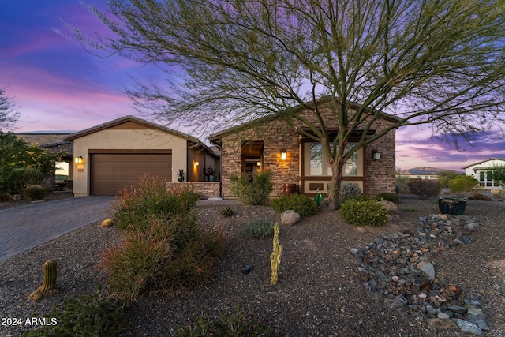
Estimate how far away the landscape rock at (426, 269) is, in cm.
379.7
